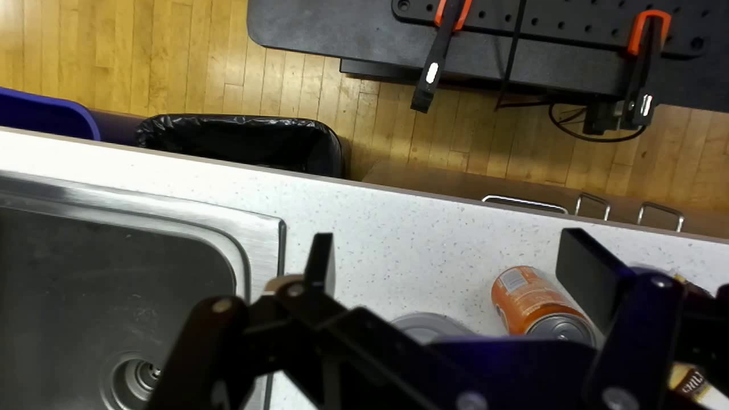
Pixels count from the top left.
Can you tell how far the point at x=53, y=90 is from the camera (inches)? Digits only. 48.2
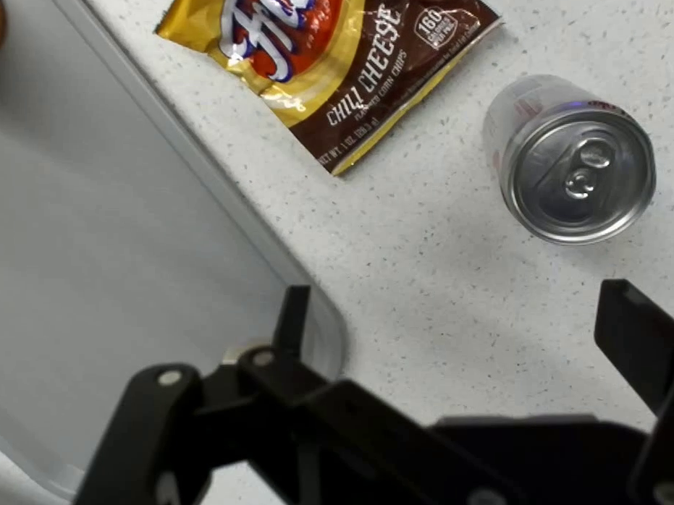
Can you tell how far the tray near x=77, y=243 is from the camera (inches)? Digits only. 13.9
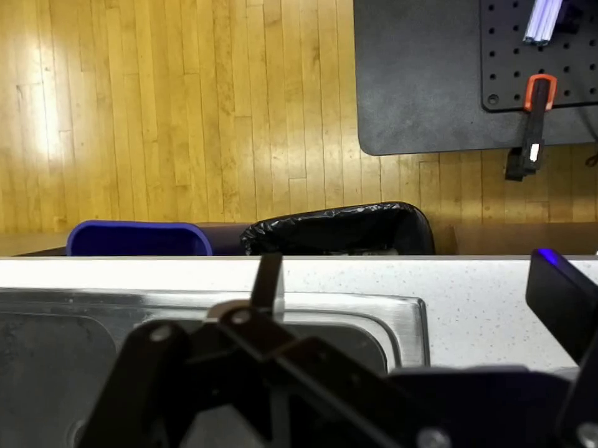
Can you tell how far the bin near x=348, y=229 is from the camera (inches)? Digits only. 38.6
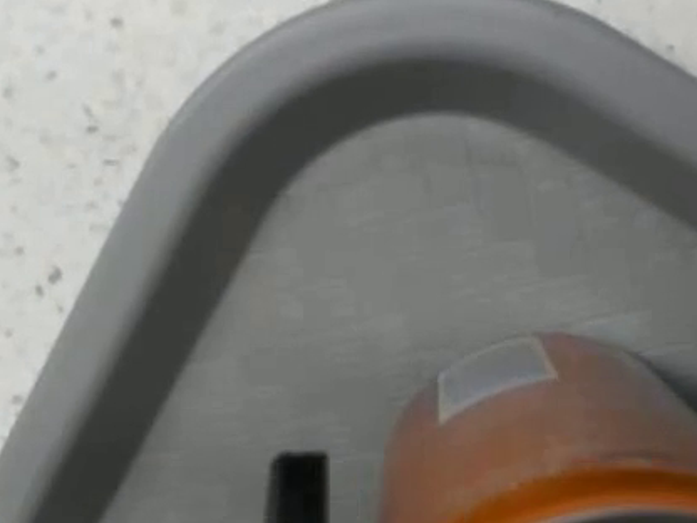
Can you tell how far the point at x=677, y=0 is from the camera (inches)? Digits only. 7.9
